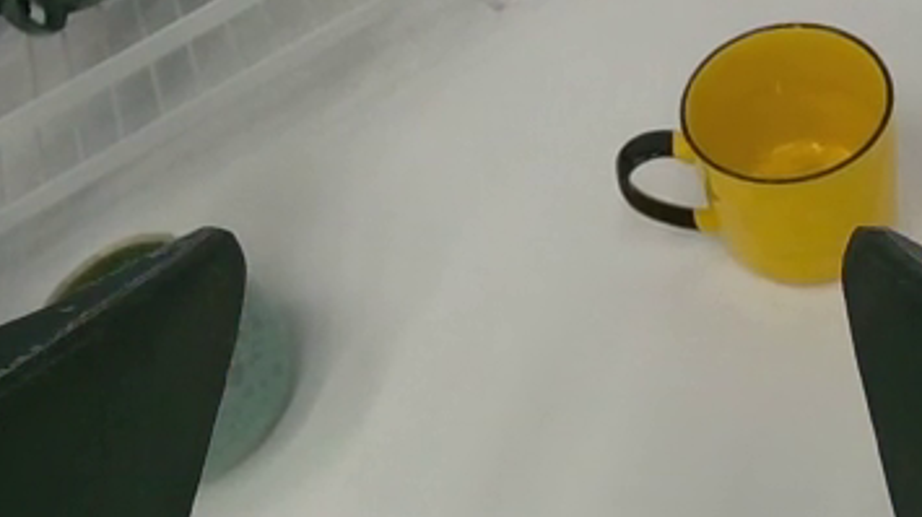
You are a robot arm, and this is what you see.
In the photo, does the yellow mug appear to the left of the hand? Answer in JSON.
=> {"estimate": false}
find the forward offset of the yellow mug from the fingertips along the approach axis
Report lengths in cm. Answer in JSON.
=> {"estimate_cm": 22.8}
